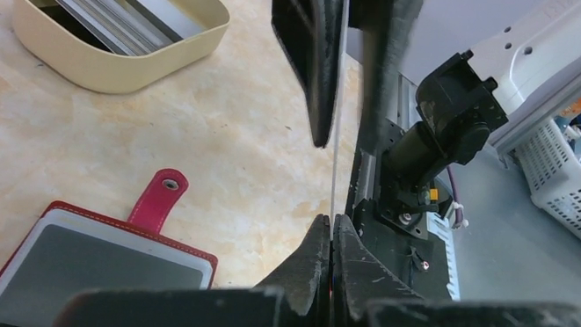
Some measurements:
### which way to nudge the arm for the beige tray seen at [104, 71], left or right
left

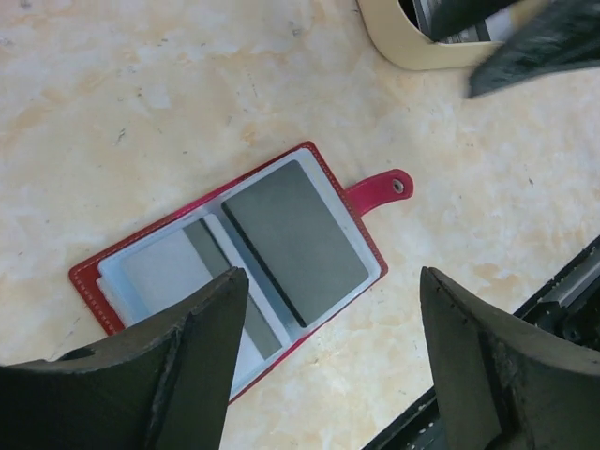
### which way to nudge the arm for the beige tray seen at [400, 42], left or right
right

